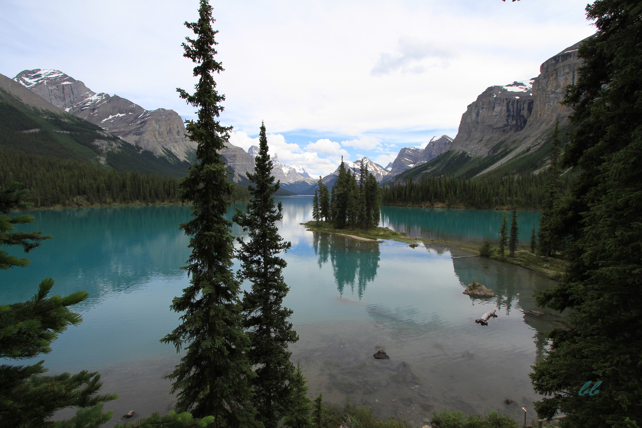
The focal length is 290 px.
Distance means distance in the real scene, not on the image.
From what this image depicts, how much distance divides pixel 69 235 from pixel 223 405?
283ft

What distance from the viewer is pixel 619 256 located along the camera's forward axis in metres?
8.87

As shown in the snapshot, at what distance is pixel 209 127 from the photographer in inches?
457

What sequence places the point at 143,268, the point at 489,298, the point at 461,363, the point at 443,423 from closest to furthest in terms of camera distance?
the point at 443,423
the point at 461,363
the point at 489,298
the point at 143,268

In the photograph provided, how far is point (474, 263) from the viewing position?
51.6 meters

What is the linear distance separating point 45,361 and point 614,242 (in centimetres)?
3478

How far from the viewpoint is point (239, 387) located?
474 inches

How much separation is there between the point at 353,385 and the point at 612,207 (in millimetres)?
16789

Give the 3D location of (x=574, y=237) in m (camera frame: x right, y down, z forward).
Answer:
(12.27, 1.14, 14.05)

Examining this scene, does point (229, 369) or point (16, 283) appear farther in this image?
point (16, 283)

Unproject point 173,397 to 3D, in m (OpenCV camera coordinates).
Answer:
(-9.23, 11.49, 18.09)

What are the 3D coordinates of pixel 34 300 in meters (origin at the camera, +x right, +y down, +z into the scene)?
(-3.83, 1.16, 3.84)

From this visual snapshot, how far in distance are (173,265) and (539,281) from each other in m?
56.5

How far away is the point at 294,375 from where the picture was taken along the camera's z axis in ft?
51.0

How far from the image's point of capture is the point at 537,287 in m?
38.4

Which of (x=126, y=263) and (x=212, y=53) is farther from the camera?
(x=126, y=263)

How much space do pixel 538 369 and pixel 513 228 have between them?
4916 centimetres

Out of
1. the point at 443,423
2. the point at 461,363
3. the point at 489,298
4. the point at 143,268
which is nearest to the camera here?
the point at 443,423

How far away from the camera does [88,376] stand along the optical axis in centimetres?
527

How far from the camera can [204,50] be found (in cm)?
1133

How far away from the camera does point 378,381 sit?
19.6 meters

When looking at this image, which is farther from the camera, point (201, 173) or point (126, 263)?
point (126, 263)

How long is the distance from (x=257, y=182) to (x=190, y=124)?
18.3ft
